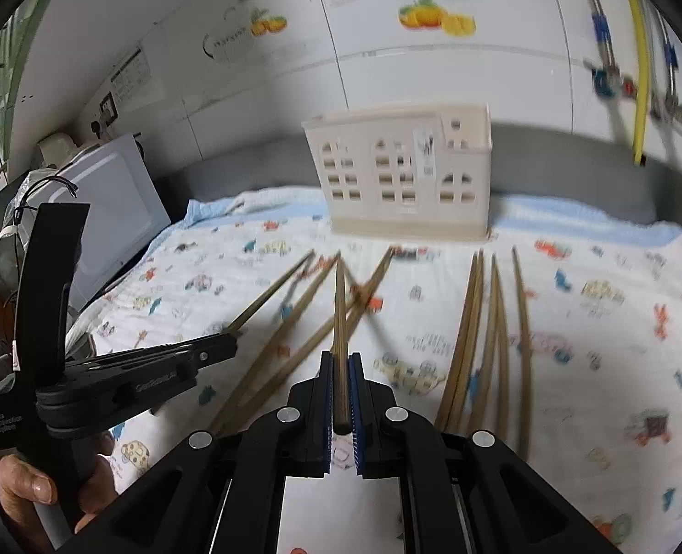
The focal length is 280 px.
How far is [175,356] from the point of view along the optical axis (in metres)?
0.12

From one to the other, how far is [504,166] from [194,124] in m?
0.56

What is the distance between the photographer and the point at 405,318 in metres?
0.22

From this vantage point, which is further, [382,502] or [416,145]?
[416,145]

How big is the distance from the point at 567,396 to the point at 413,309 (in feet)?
0.48

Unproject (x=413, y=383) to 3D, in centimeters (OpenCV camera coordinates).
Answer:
(5.0, 7.2, 17.8)

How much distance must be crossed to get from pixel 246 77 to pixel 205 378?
453mm

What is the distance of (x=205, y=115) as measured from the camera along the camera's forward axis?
0.44 meters

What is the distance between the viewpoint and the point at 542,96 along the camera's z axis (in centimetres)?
24.7

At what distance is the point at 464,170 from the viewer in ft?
0.79

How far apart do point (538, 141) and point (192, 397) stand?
483 millimetres

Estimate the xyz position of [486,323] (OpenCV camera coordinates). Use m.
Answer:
(0.115, 0.036, 0.200)

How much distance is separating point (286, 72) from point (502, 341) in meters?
0.45

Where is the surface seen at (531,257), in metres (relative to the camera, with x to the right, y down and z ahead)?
(0.199, -0.022, 0.247)

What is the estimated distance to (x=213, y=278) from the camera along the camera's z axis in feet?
1.10

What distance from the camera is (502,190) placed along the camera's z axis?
13.35 inches

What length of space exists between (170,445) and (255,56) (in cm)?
52.1

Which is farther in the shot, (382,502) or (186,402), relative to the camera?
(186,402)

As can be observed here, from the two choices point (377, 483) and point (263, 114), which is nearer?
point (377, 483)

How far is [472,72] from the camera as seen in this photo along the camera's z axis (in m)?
0.27

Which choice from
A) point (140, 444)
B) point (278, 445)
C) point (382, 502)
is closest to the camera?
point (278, 445)

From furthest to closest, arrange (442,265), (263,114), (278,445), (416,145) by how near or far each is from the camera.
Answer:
(263,114) → (442,265) → (416,145) → (278,445)

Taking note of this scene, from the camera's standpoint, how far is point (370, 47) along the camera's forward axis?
11.53 inches
